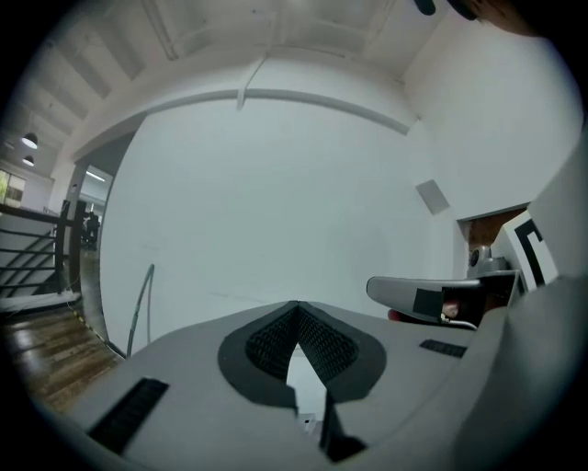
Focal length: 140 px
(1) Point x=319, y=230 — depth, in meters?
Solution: 0.63 meters
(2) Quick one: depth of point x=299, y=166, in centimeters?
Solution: 66 centimeters
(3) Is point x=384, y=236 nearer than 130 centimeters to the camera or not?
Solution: yes
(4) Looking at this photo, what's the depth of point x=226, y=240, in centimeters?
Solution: 59 centimeters
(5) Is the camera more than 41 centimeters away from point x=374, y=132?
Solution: yes
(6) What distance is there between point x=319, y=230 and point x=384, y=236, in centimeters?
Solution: 36 centimeters
